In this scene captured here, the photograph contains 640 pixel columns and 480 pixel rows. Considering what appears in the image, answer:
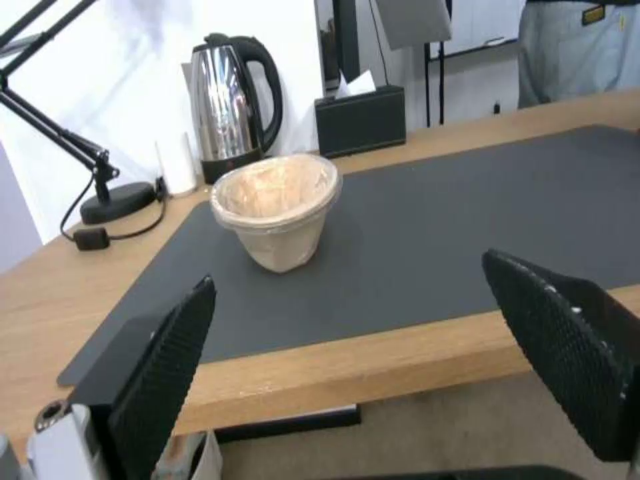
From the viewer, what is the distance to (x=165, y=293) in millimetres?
368

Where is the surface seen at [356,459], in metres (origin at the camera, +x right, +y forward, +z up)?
(0.128, 1.105, -0.545)

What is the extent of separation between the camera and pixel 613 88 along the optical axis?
3.025 feet

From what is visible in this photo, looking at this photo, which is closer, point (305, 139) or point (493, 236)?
point (493, 236)

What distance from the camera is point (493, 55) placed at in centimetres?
262.6

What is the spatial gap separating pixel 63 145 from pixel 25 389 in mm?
509

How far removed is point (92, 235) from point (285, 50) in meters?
0.514

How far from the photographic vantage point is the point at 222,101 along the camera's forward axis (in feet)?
2.220

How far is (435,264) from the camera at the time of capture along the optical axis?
1.036 feet

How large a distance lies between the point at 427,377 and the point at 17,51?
790mm

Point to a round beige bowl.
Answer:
[276,211]

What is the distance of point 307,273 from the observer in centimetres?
34.8

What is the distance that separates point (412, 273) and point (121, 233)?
0.519 metres

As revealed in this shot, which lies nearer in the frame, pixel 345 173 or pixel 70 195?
pixel 345 173

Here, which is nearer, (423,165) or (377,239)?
(377,239)

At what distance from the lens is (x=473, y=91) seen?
2.732 m

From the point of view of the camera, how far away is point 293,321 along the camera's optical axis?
28.8 centimetres

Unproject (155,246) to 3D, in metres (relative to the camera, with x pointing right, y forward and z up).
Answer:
(-0.250, 0.498, -0.002)
